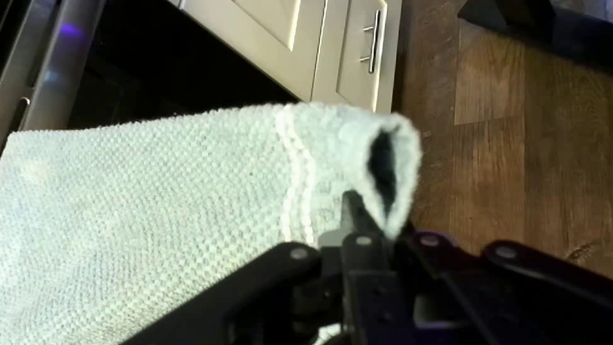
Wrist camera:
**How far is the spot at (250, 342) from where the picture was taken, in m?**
0.101m

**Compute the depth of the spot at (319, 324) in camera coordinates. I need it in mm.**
125mm

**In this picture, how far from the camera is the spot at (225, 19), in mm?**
672mm

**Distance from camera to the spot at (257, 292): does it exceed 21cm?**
nope

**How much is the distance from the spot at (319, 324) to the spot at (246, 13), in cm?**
65.5cm

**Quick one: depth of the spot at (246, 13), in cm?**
70.7cm

